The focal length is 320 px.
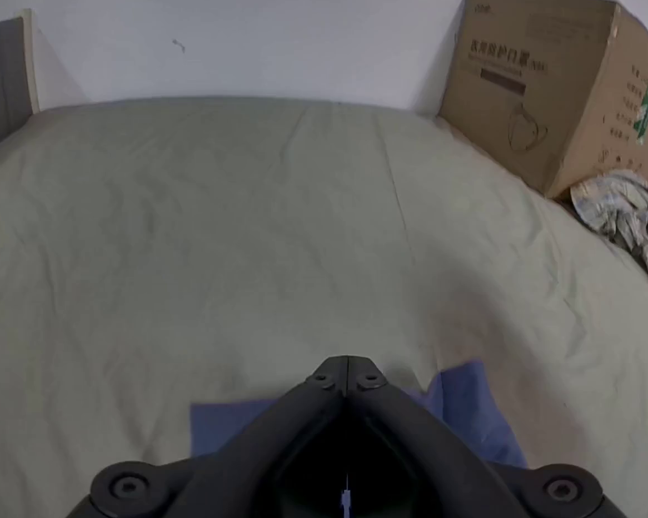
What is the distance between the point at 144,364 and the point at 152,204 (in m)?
0.250

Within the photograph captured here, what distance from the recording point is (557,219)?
52.4 centimetres

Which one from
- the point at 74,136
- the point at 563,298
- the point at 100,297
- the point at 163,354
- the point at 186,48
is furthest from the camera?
the point at 186,48

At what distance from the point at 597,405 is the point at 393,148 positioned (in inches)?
24.34

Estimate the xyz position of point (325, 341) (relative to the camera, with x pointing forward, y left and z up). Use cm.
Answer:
(28.0, -0.1, -7.5)

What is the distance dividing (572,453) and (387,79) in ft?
3.612

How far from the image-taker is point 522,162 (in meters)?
0.666

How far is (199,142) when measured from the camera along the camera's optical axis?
576mm

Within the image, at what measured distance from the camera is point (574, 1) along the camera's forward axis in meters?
0.377

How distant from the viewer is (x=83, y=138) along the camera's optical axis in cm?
55.6

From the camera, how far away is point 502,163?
740 millimetres

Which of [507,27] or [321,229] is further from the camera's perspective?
[507,27]

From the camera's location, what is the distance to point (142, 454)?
0.584ft

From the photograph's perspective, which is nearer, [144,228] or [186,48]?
[144,228]

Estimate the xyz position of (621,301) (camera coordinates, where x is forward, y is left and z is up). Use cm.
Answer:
(34.9, -46.6, -8.6)

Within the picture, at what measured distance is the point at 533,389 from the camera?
0.821ft

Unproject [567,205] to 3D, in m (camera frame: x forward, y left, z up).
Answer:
(0.590, -0.574, 0.113)

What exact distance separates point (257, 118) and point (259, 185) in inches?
13.79

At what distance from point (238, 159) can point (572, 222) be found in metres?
0.687

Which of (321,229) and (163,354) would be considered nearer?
(163,354)

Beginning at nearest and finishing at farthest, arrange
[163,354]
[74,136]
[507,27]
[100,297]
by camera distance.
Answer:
[163,354] → [100,297] → [74,136] → [507,27]

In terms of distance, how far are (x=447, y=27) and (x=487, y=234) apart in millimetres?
864

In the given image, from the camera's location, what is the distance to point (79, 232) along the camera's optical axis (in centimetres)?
33.5
